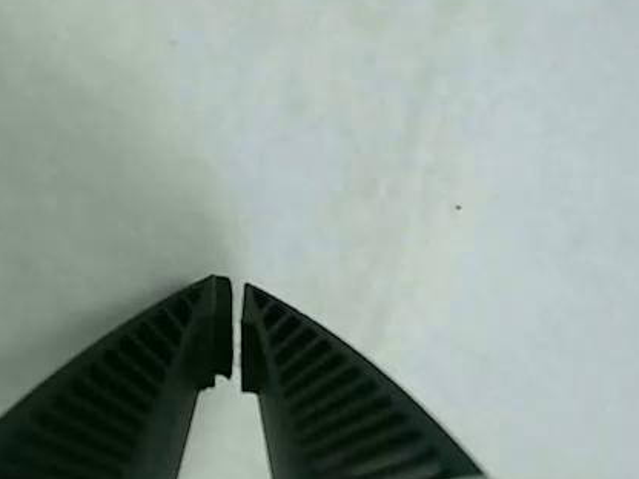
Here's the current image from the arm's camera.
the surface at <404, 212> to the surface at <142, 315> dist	57 millimeters
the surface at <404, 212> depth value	142 millimeters
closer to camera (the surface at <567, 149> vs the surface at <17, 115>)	the surface at <17, 115>
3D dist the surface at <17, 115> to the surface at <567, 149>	110 millimeters
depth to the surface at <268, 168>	131 millimeters
